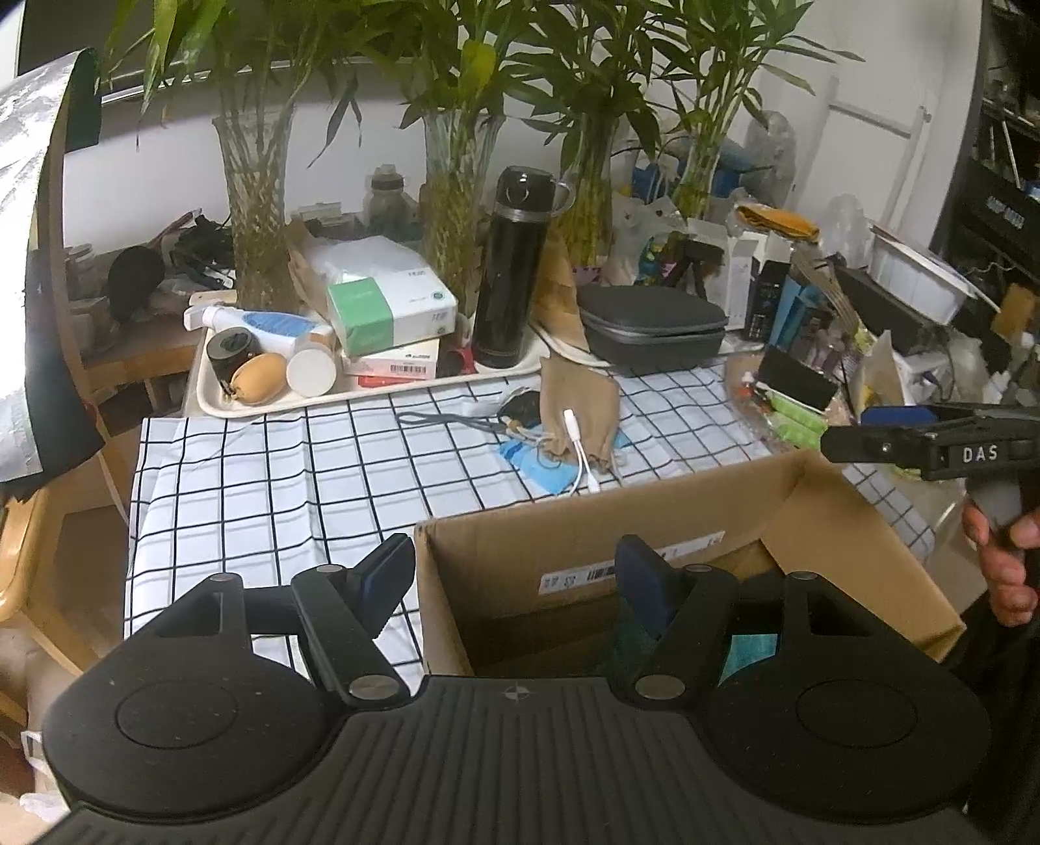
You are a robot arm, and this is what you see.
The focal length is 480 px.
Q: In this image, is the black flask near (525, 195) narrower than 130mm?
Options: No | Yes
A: Yes
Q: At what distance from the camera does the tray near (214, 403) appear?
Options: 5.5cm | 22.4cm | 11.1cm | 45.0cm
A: 45.0cm
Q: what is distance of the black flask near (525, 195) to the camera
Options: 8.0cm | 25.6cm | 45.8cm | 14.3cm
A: 45.8cm
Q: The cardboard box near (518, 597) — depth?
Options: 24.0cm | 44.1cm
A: 24.0cm
